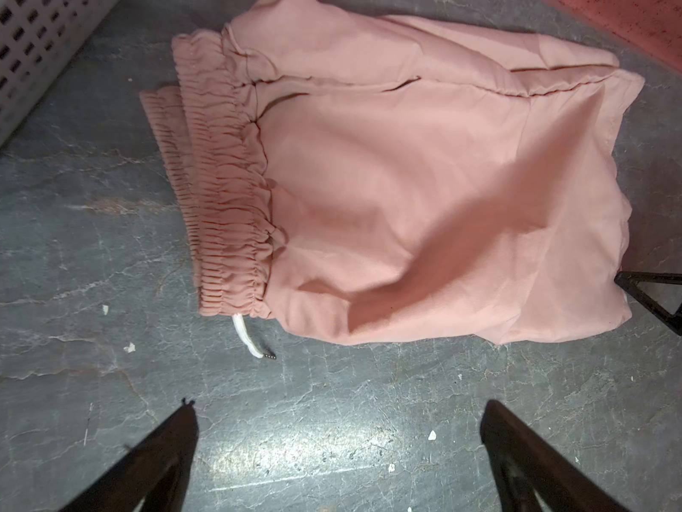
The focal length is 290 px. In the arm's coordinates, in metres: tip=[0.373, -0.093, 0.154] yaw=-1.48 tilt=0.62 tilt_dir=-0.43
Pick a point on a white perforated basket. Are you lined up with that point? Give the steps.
White perforated basket: at (6, 45)
Where the gripper would land if it went straight down: (275, 334)
Gap right in the picture ≈ -0.130 m
Gap up in the picture ≈ 0.141 m
Picture right, in the arm's axes = (cos(yaw), sin(yaw)) = (cos(-1.48), sin(-1.48)) = (0.091, -0.996)
Picture up, in the arm's axes = (-sin(yaw), cos(yaw)) = (0.996, 0.091)
Move = gap right × picture right + gap up × picture up = -0.130 × (0.091, -0.996) + 0.141 × (0.996, 0.091) = (0.129, 0.142) m
New position = tip + move = (0.373, -0.093) + (0.129, 0.142) = (0.502, 0.049) m
Length of the move = √(0.129² + 0.142²) = 0.192 m
Lined up (within 0.02 m)? 0.192 ≥ 0.02, so no
